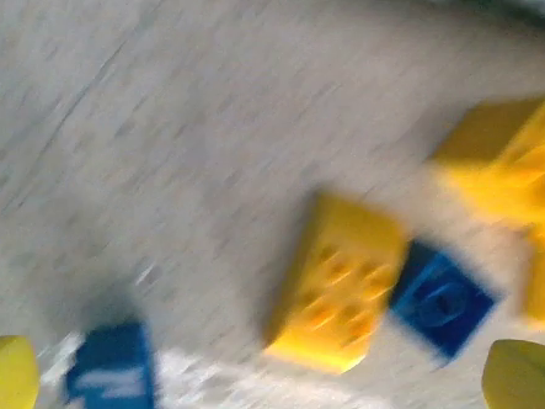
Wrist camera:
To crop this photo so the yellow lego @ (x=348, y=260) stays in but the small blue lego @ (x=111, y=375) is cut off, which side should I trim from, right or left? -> left
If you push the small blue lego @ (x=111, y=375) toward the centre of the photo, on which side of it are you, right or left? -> left
